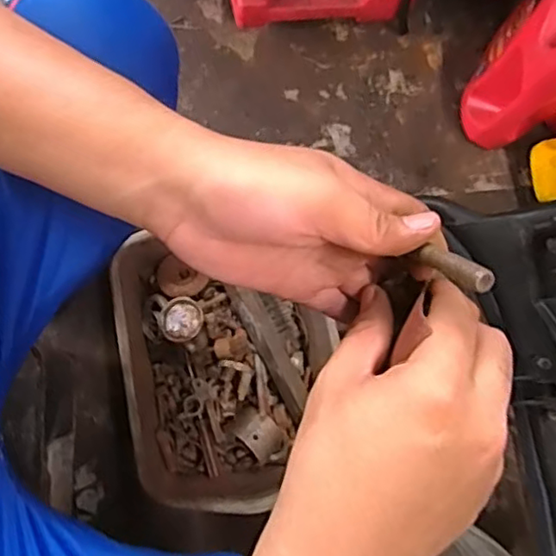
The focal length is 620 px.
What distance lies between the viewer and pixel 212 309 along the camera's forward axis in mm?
814

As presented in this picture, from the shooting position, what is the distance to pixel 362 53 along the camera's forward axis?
94.5cm

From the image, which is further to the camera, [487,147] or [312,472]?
[487,147]

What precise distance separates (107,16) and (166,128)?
6.76 inches

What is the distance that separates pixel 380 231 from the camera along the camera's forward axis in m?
0.30

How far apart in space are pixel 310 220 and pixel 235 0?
0.67m

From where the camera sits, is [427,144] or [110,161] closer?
[110,161]

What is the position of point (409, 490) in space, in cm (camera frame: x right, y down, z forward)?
(5.3, 8.7, 27.2)

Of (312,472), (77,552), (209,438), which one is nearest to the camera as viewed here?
(312,472)

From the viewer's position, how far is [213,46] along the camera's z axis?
2.999 ft

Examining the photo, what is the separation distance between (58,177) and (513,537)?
0.80 m

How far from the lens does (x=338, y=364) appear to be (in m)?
0.31

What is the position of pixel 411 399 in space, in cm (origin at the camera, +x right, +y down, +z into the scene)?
(5.5, 5.0, 27.3)

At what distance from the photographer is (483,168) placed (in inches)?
36.84

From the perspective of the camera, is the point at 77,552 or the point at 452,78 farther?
the point at 452,78

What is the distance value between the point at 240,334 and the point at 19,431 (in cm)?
30.3

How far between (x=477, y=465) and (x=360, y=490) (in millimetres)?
51

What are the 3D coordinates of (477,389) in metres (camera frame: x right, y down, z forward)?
(0.086, 0.047, 0.285)

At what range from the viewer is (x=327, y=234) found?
298 millimetres

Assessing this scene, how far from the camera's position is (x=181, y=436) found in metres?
0.79

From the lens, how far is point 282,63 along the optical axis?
0.93 m

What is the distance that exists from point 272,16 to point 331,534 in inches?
30.21

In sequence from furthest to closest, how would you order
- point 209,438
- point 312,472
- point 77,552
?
point 209,438, point 77,552, point 312,472
